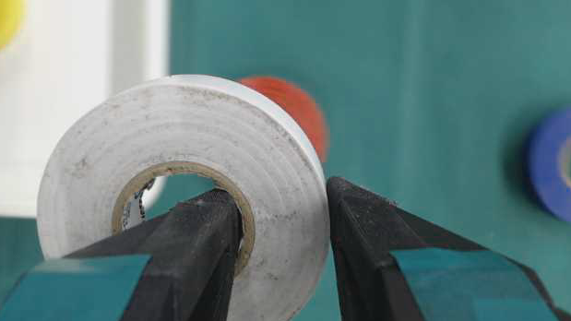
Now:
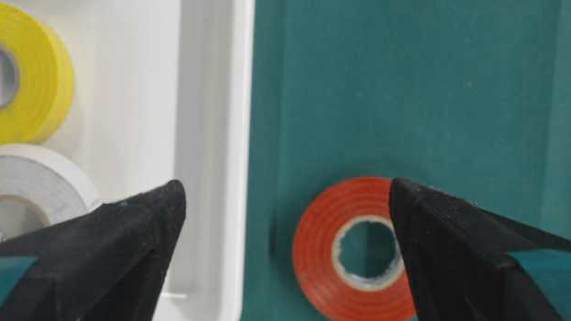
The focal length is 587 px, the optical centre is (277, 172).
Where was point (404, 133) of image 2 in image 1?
[295, 50]
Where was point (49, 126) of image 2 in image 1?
[8, 36]
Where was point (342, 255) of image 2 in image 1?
hidden
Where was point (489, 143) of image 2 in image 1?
[361, 59]
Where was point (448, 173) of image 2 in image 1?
[329, 83]
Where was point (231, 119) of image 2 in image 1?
[154, 27]
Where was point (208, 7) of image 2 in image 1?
out of view
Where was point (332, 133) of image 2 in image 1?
[238, 49]
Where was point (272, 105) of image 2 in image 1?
[191, 26]
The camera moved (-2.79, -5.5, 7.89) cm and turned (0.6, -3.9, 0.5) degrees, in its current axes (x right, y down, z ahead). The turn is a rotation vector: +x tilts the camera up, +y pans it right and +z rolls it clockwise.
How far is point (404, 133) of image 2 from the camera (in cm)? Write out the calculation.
Match in image 1: (295, 50)
Lens distortion: small
Corrected for the turn = (295, 50) rotated by (-0.6, 3.9, -0.5) degrees = (334, 56)
Shift in y = 56 - 133 = -77 px
Pixels from centre = 56 - 172 = -116 px
Depth = (focal length * move down - pixels from centre * move ahead) / shift = (587 * (-5.5) - (-116) * 7.89) / (-77) = (-3228.5 - (-915.24)) / (-77) = -2313.26 / (-77) = 30.0 cm
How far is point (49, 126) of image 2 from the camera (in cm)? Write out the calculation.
Match in image 1: (8, 36)
Lens distortion: small
Corrected for the turn = (8, 36) rotated by (-0.6, 3.9, -0.5) degrees = (54, 48)
Shift in y = 48 - 126 = -78 px
Pixels from centre = 48 - 172 = -124 px
Depth = (focal length * move down - pixels from centre * move ahead) / shift = (587 * (-5.5) - (-124) * 7.89) / (-78) = (-3228.5 - (-978.36)) / (-78) = -2250.14 / (-78) = 28.8 cm
